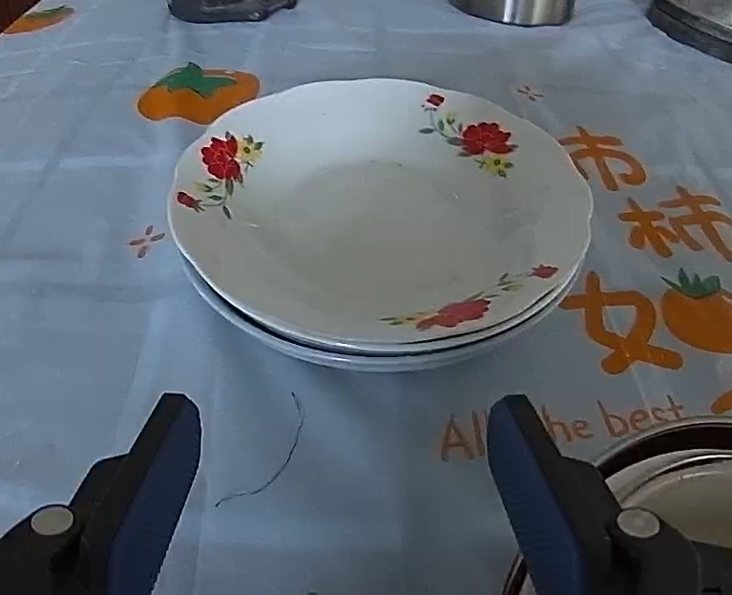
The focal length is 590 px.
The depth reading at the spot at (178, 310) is 10 inches.
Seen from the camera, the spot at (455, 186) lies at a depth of 11 inches.
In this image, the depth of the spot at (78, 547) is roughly 3 inches.
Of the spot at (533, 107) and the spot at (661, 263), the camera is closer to the spot at (661, 263).
